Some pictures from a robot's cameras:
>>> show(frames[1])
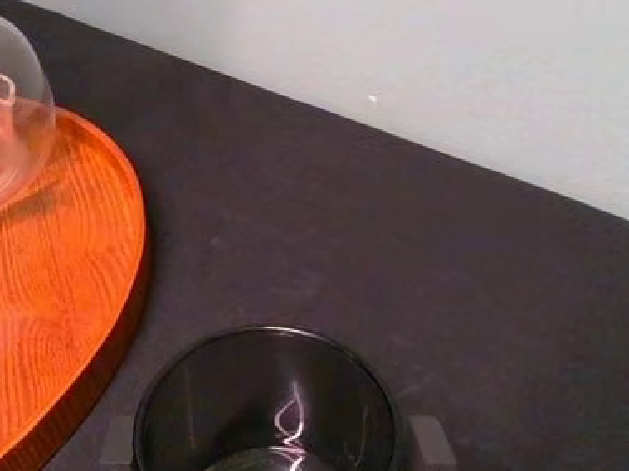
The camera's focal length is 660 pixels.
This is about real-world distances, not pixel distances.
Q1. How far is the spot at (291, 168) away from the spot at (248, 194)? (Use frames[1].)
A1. 3.5 cm.

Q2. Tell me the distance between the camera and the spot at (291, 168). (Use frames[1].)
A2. 37.6 cm.

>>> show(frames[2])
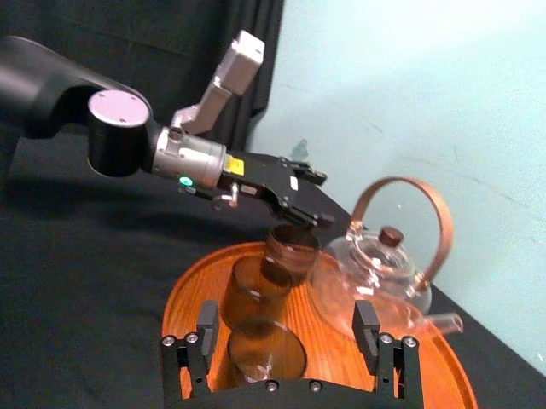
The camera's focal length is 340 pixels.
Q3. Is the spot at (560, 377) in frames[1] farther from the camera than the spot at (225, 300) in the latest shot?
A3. No.

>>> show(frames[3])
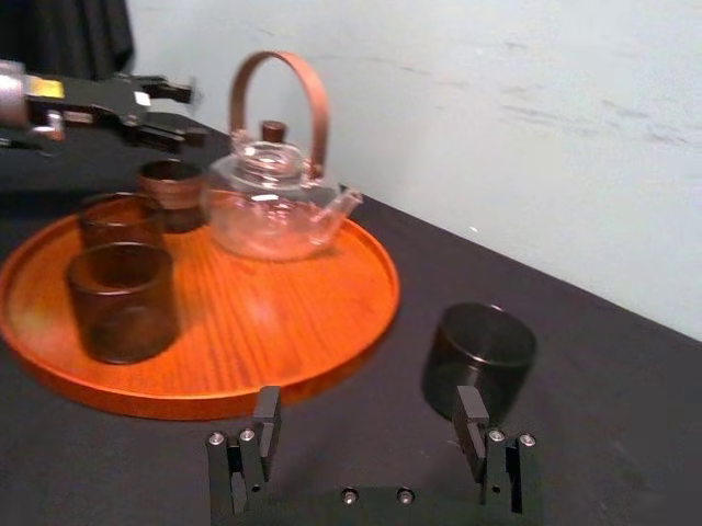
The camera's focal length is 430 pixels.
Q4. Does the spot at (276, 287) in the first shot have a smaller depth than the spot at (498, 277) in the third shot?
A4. Yes.

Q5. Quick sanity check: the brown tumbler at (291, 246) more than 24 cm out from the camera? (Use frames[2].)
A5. Yes.

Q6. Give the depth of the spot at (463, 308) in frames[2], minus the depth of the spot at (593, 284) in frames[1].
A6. 24.0 cm.

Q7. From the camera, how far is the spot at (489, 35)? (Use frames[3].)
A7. 47.6 cm.

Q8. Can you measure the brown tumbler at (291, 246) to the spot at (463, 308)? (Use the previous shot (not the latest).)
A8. 32.7 cm.

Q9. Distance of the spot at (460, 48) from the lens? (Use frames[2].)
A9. 54.8 cm.

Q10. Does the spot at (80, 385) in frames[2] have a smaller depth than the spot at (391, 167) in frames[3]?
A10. Yes.

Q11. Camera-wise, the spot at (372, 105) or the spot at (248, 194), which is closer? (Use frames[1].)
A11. The spot at (248, 194).

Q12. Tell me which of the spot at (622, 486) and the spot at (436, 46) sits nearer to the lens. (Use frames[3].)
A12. The spot at (622, 486).

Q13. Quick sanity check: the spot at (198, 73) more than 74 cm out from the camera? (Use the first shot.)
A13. No.

